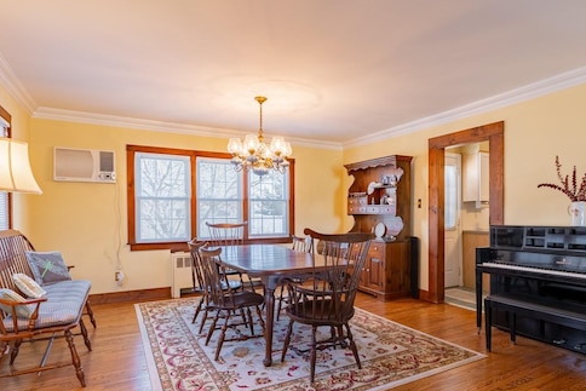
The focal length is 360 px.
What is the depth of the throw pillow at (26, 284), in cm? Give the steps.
Endpoints: (14, 273), (41, 298)
Real size: about 26.0 cm
Size in the image = sqrt((41 - 14)^2 + (298 - 273)^2) = 37 px
Distance = focal length * real size / size in the image = 360 * 26.0 / 37 = 253.0 cm
